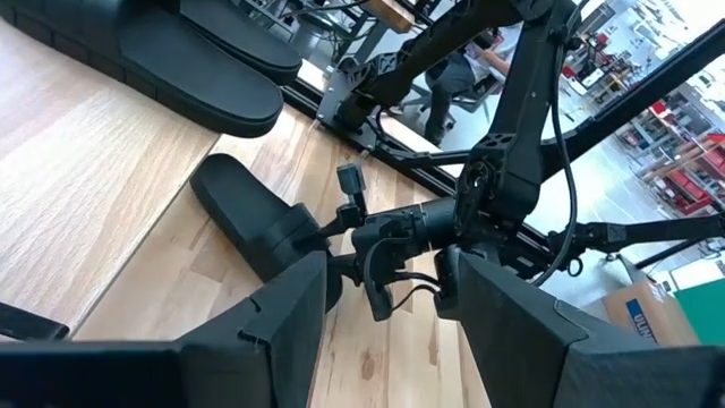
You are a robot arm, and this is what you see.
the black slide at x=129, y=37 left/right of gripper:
left
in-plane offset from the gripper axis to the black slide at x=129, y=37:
194mm left, 83mm up
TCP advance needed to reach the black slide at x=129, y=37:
213mm
